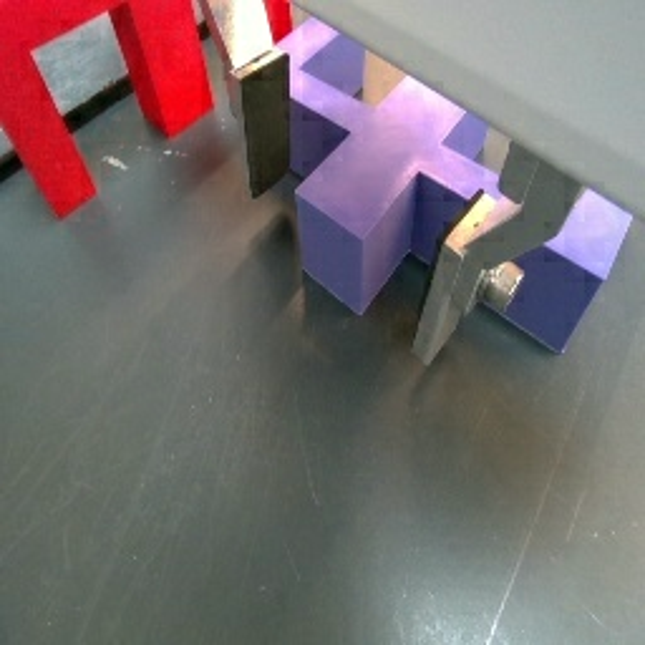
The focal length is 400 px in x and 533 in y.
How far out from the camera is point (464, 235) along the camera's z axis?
0.328 feet

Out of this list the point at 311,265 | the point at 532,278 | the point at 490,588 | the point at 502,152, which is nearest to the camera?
the point at 490,588

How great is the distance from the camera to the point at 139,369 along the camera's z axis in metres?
0.14

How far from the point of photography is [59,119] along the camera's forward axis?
0.556ft

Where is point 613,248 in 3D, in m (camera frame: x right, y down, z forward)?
(0.091, -0.018, 0.119)

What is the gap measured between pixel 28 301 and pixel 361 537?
5.95 inches

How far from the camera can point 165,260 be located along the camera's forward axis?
16.9 cm

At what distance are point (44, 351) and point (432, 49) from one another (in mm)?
156

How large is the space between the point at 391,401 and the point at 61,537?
0.11 m

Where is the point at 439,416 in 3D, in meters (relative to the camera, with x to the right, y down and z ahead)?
(0.041, 0.023, 0.129)

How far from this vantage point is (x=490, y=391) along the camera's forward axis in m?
0.13

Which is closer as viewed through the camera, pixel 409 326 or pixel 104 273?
pixel 409 326

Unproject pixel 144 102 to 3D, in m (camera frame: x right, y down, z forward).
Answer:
(-0.092, -0.091, 0.212)

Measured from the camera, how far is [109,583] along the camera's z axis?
0.11 meters

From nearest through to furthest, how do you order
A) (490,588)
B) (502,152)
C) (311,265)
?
(490,588) → (311,265) → (502,152)

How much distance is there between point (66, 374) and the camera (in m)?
0.14

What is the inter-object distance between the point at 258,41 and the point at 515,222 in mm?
98

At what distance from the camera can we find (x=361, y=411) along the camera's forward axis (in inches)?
5.19

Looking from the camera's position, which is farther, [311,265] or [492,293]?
[311,265]

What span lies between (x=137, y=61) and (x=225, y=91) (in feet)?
0.17

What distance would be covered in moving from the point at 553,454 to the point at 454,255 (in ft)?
0.20

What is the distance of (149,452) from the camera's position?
0.13 metres

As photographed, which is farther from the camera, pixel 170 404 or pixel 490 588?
pixel 170 404
